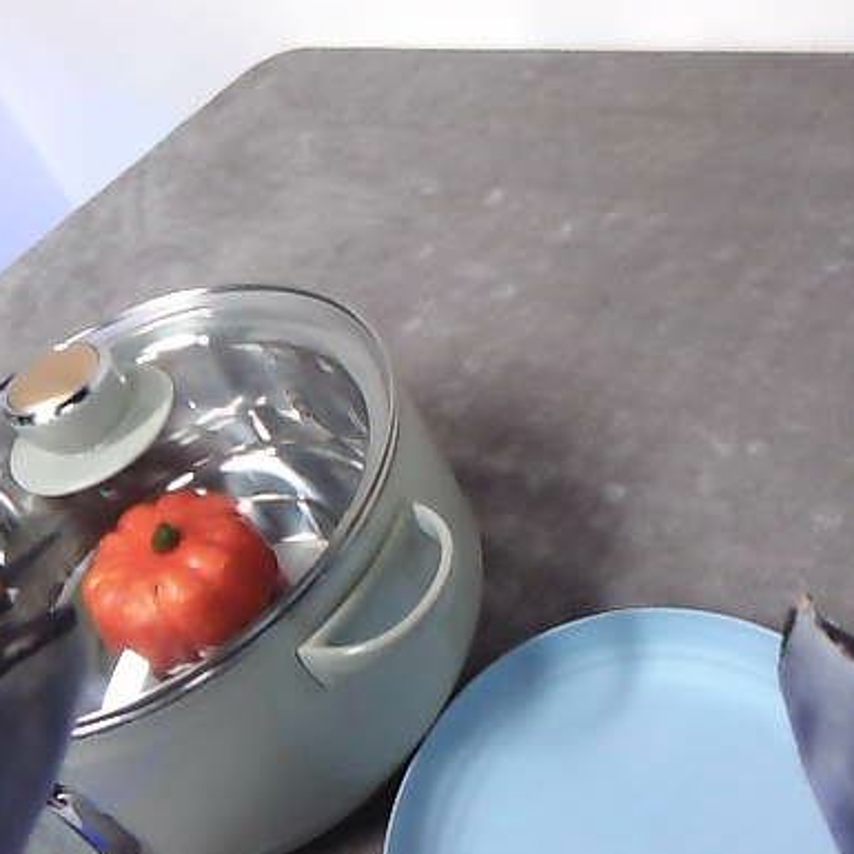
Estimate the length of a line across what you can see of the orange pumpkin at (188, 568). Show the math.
True size ≈ 7.8 cm
Edges: (102, 637), (249, 520)
Size in pixels = sqrt((249 - 102)^2 + (637 - 520)^2) = 188 px
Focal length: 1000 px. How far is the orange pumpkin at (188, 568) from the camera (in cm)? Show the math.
Distance = focal length * true size / size in pixels = 1000 * 7.8 / 188 = 41.5 cm
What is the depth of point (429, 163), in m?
0.800
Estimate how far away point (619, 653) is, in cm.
42.9
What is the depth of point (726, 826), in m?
0.377
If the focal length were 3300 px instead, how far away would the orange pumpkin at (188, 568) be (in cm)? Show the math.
Distance = focal length * true size / size in pixels = 3300 * 7.8 / 188 = 136.9 cm
